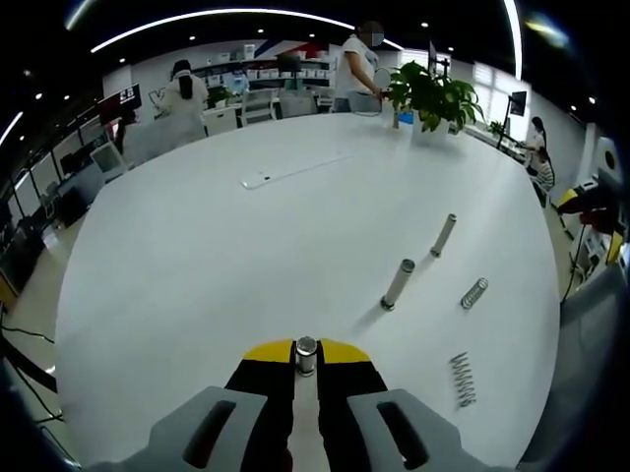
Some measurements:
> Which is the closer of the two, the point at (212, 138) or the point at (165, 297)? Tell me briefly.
The point at (165, 297) is in front.
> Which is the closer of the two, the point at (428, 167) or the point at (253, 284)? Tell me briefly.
The point at (253, 284) is in front.
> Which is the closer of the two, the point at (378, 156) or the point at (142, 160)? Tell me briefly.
The point at (378, 156) is in front.
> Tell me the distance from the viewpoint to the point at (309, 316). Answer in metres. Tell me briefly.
About 0.179 m from the camera.
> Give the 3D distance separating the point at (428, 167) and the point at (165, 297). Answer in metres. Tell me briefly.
Around 0.595 m, point to point.
